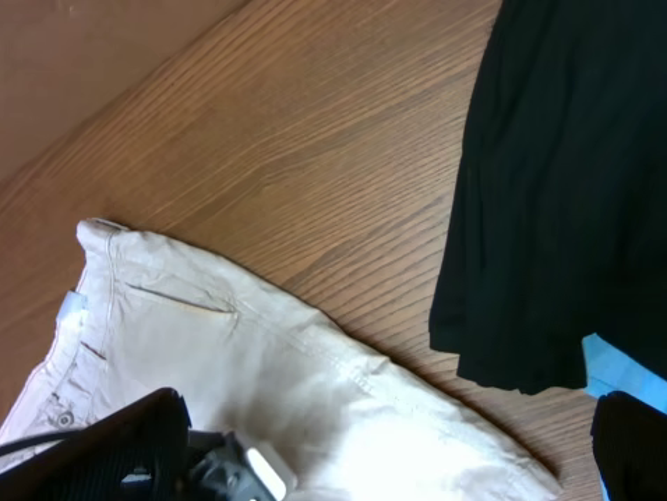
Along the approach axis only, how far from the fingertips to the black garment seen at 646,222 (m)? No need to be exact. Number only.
0.22
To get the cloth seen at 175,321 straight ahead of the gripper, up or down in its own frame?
down
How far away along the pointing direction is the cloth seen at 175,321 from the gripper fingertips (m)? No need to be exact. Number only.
0.33
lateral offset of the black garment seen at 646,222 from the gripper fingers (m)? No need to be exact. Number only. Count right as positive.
0.17
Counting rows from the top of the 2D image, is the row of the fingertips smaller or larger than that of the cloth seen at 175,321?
larger
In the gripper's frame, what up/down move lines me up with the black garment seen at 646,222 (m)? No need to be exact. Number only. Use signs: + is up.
-0.04
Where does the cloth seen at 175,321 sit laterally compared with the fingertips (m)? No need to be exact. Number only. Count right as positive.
-0.23
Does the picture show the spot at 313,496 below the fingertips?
yes
